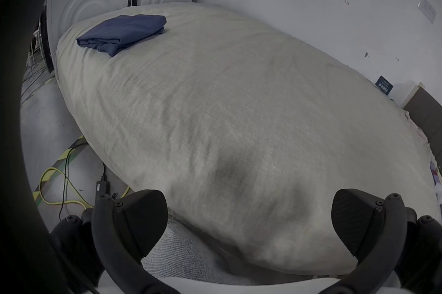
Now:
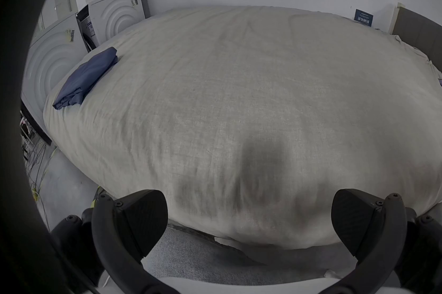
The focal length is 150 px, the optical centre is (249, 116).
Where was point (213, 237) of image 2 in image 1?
[217, 242]
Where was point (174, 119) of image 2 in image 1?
[225, 127]
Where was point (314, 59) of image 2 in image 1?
[341, 116]
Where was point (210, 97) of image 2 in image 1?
[261, 120]
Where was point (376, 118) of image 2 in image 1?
[373, 181]
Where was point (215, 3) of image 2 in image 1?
[261, 18]
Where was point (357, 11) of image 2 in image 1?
[381, 78]
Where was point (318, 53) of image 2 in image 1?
[344, 111]
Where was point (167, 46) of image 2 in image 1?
[218, 45]
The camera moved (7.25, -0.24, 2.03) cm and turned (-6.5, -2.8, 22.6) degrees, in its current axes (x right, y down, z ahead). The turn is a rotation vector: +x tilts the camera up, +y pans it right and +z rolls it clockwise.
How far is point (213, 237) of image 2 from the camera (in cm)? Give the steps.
Same point in image 1: (217, 242)
Lens distortion: too large to triangulate
Depth by eye: about 14.2 cm
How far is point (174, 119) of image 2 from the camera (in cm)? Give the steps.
Same point in image 1: (225, 127)
Lens distortion: too large to triangulate
Depth by eye: about 16.5 cm
